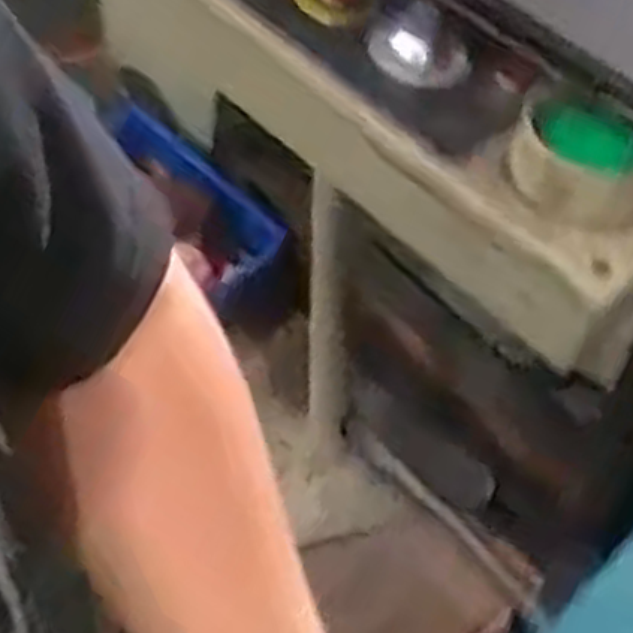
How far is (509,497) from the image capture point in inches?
56.96

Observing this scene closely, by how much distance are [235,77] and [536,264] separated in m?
0.286

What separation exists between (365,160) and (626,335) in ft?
1.164

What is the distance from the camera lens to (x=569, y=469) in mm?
1416

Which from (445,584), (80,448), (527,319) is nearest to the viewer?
(80,448)

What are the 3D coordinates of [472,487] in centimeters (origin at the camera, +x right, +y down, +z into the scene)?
(19.5, 21.5, 145.1)

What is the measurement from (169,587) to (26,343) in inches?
3.82

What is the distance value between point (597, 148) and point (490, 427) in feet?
2.478

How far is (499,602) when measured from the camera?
1.340 metres

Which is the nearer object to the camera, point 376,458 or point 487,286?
point 487,286

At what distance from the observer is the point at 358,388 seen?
144.3 centimetres

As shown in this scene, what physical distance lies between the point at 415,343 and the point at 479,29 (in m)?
0.618

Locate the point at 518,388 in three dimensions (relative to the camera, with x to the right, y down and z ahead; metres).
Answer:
(0.246, 0.088, 1.406)

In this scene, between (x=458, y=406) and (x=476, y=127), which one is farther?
(x=458, y=406)

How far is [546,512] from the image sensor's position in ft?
4.714

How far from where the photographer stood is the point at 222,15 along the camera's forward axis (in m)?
0.807

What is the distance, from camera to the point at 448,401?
143.7 cm

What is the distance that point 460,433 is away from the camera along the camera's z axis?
144.0 cm

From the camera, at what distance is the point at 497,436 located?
1.434m

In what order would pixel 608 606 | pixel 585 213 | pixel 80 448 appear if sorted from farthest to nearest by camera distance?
pixel 585 213 > pixel 608 606 > pixel 80 448

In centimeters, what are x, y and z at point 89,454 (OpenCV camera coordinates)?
(-7.1, 4.3, 35.1)

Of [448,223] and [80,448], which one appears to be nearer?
[80,448]

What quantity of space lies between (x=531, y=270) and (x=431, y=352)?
689 millimetres
